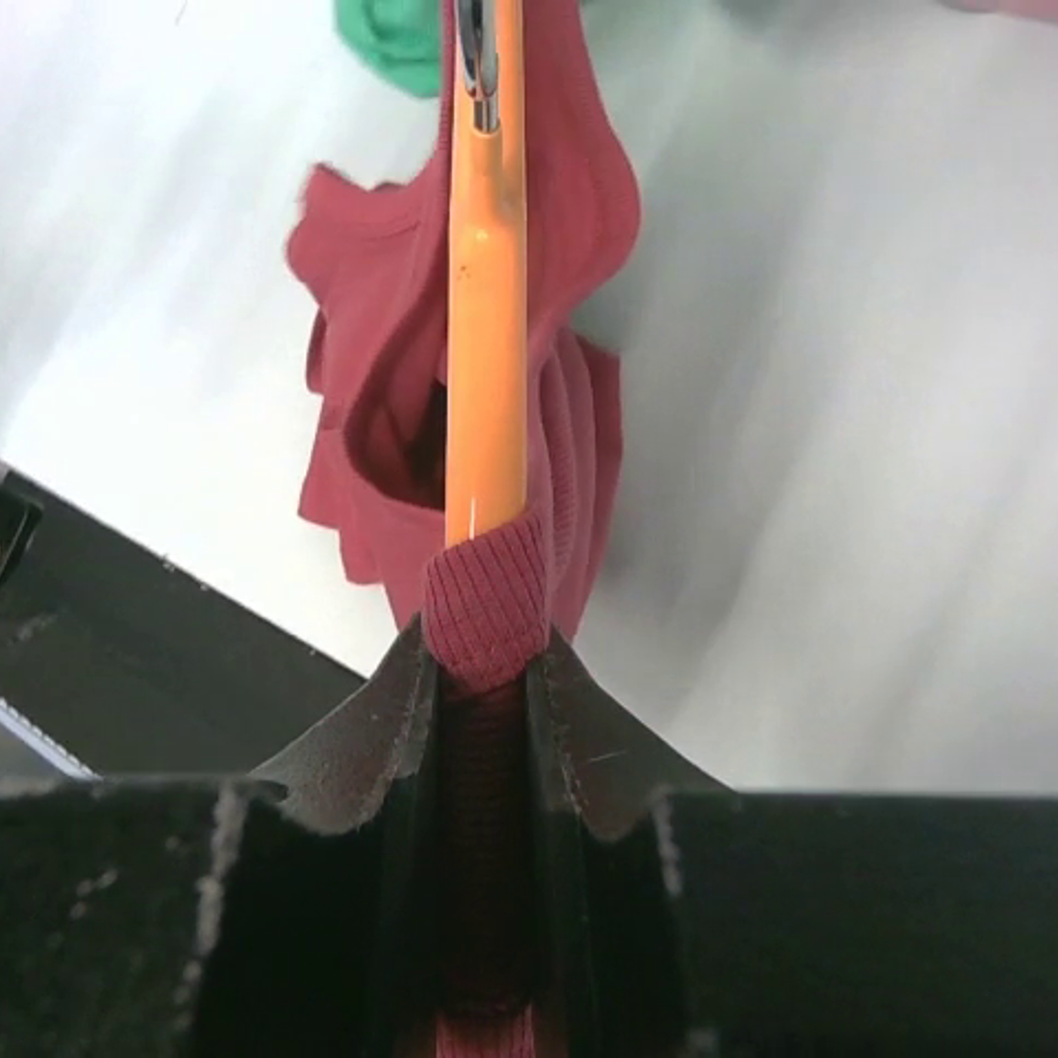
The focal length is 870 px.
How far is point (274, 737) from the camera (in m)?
0.436
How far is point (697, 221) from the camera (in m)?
0.410
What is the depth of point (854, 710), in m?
0.349
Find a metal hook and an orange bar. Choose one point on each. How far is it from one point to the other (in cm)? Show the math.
Metal hook: pixel (486, 54), depth ≈ 12.8 cm
Orange bar: pixel (486, 472), depth ≈ 12.0 cm
Difference in the image plane ≈ 6.3 cm
Depth difference = 12.8 - 12.0 = 0.8 cm
Straight-line distance = sqrt(difference in the image plane^2 + depth difference^2) = sqrt(6.3^2 + 0.8^2) = 6.4 cm
